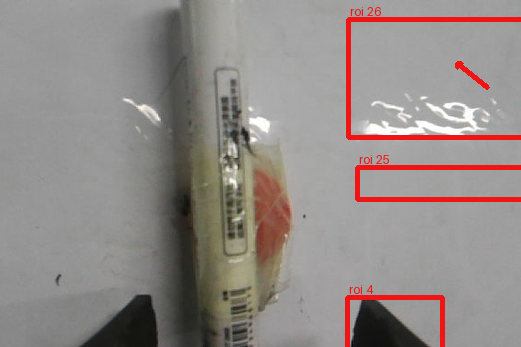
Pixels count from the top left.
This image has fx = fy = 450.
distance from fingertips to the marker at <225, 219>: 2.9 centimeters
